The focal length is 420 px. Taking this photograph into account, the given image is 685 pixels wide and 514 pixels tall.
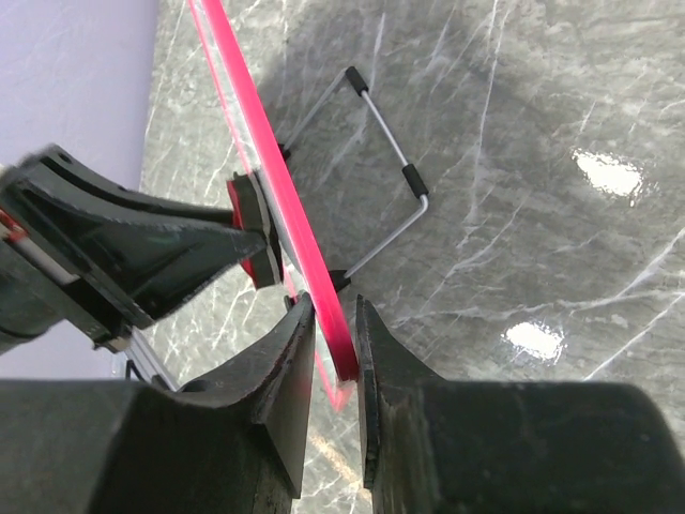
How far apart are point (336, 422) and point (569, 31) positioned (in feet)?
1.190

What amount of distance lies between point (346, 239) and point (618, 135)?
0.220m

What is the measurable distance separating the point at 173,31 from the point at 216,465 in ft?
2.267

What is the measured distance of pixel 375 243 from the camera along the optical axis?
0.359m

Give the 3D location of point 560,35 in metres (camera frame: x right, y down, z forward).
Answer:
(0.126, -0.132, 0.250)

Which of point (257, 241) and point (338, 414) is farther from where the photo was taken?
point (338, 414)

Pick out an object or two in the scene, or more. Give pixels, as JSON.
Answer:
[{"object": "thin wire stand", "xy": [412, 178]}]

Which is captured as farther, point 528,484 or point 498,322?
point 498,322

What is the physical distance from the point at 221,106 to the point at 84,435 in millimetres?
545

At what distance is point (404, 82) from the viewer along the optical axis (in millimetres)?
330

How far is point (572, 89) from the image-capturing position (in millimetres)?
247

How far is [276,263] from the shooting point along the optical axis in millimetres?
267

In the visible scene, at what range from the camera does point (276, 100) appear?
1.445 ft

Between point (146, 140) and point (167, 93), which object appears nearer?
point (167, 93)

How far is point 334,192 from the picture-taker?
0.389 metres

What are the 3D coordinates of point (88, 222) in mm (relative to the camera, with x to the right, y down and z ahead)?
(-128, -16, 204)

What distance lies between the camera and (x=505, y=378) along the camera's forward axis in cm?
28.5

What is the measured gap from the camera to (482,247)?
0.292m
